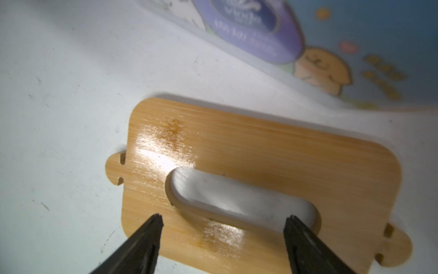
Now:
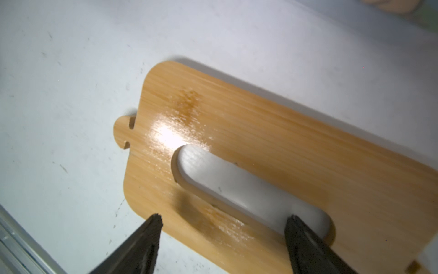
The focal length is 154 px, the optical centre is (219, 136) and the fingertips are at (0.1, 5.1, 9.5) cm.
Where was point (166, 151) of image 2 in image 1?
[158, 178]
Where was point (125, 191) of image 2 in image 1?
[123, 226]
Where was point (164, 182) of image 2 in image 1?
[161, 207]
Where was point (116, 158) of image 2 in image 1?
[104, 195]
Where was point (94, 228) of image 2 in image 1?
[77, 267]
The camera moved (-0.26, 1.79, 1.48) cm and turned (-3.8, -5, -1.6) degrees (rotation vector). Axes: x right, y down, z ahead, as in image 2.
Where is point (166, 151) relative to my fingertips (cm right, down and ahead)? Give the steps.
Match in image 1: (158, 178)
Lens distortion: small, but non-square pixels can throw off triangulation
Depth ~ 10.1 cm
Right of the camera = (x - centre x) * depth / focal length = (166 - 219) * 10.1 / 154 = -3.5 cm
Down from the camera = (y - centre y) * depth / focal length = (151 - 136) * 10.1 / 154 = 1.0 cm
From the fingertips = (right, down, depth) - fingertips = (-3.5, 1.0, 10.1) - (0.1, 5.1, 9.5) = (-3.6, -4.1, 0.6) cm
Is that point where the fingertips would close? no
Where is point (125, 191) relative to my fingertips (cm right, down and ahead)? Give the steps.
Match in image 1: (123, 226)
Lens distortion: small, but non-square pixels can throw off triangulation
Depth ~ 11.6 cm
Right of the camera ~ -7.1 cm
Down from the camera ~ 3.9 cm
From the fingertips = (right, down, depth) - fingertips = (-7.1, 3.9, 11.6) - (0.1, 5.1, 9.5) = (-7.2, -1.2, 2.1) cm
Is that point where the fingertips would close? no
